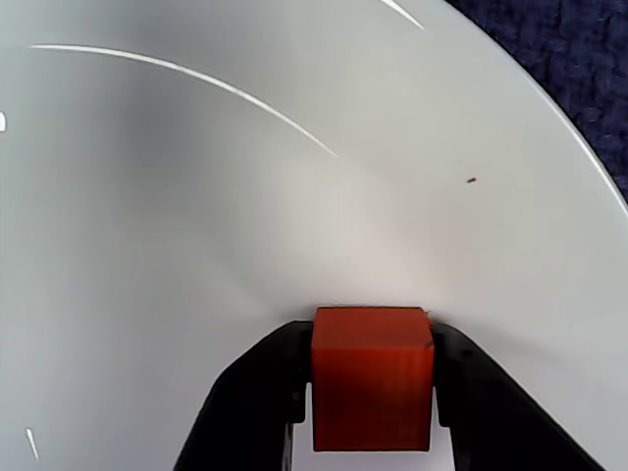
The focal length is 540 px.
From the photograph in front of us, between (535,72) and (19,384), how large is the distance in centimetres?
15.3

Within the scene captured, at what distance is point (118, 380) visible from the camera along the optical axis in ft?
0.376

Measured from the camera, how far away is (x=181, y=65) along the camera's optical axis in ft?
0.330

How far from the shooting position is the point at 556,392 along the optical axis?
4.11 inches

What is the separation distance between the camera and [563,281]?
100mm

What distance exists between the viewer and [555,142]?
0.314 feet

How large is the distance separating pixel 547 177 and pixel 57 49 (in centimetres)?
11.3

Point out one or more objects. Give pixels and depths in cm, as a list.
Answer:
- white plate [195,215]: 10.6 cm

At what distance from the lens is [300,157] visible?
0.335 ft

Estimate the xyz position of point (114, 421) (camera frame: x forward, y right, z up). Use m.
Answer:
(0.117, -0.061, -0.048)

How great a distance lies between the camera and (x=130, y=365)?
11.4 cm

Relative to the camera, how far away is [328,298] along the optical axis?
106mm

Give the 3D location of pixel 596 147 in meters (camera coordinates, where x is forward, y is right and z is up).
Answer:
(0.097, 0.049, 0.017)

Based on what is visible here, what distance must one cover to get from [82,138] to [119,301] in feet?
0.125
